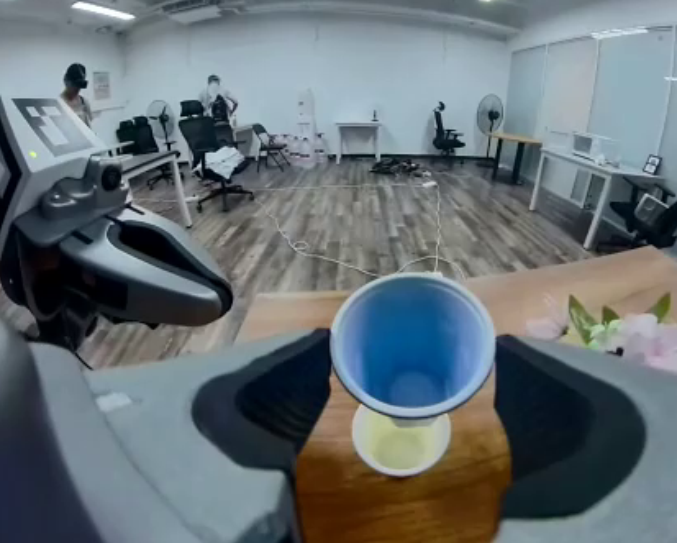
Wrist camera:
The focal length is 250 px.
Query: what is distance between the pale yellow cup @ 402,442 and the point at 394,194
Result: Around 302 cm
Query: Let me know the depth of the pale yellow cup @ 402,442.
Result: Around 19 cm
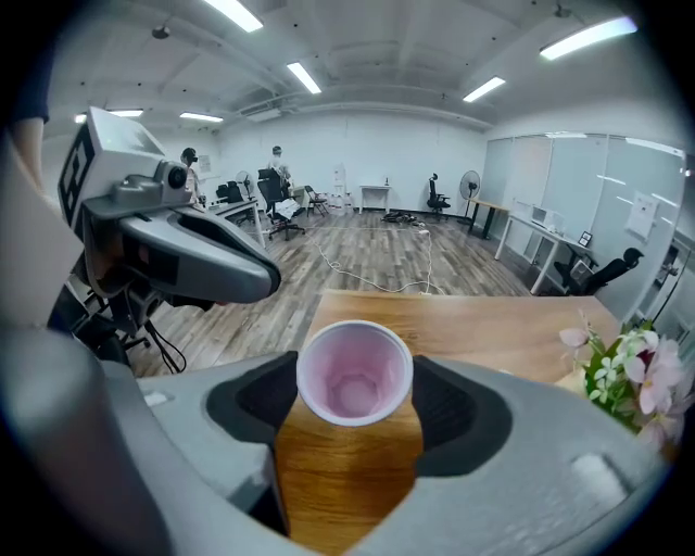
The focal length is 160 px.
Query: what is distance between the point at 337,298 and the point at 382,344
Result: Around 23 cm
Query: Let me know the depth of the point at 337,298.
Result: Around 34 cm
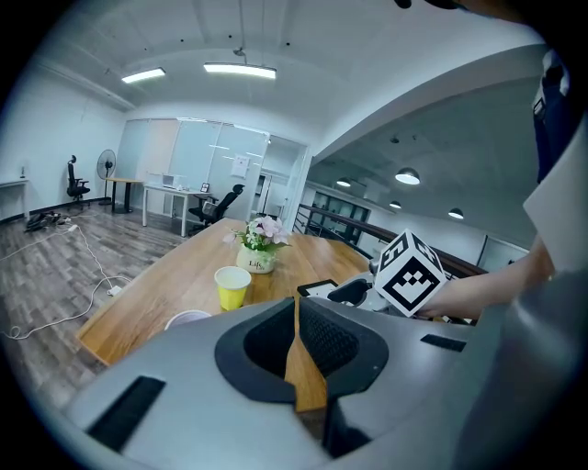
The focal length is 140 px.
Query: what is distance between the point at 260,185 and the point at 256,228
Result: Around 435 cm
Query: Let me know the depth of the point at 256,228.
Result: Around 37 cm
